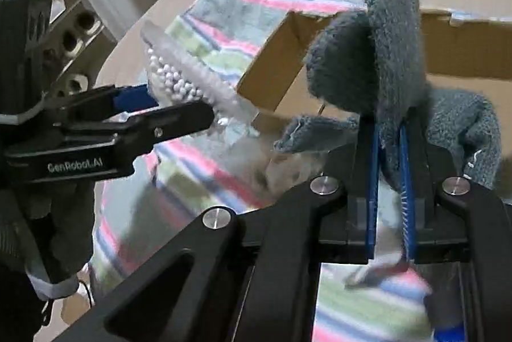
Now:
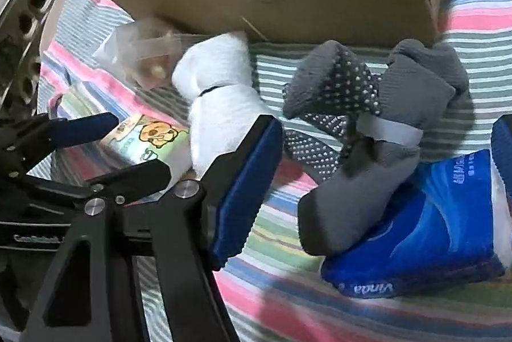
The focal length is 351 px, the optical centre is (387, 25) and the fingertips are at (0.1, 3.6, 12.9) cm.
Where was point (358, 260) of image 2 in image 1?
[459, 331]
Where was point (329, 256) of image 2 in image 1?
[439, 329]
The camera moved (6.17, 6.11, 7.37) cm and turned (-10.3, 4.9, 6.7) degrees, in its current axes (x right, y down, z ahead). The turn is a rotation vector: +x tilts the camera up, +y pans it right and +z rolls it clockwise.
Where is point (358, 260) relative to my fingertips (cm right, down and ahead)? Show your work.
In image 1: (459, 331)
Lens distortion: too large to triangulate
Estimated depth ~ 11.0 cm
Right of the camera ~ -1.1 cm
Down from the camera ~ 8.8 cm
From the fingertips = (right, down, depth) - fingertips = (-1.1, 8.8, 11.0) - (0.1, 3.6, 12.9) = (-1.2, 5.2, -1.9) cm
Would closing now pinch that exact spot? no
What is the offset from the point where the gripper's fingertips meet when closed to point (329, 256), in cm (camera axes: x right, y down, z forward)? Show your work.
In image 1: (439, 329)
Lens distortion: too large to triangulate
Estimated depth ~ 11.7 cm
Right of the camera ~ -2.3 cm
Down from the camera ~ 9.2 cm
From the fingertips = (right, down, depth) - fingertips = (-2.3, 9.2, 11.7) - (0.1, 3.6, 12.9) = (-2.4, 5.6, -1.2) cm
Would closing now pinch that exact spot? no
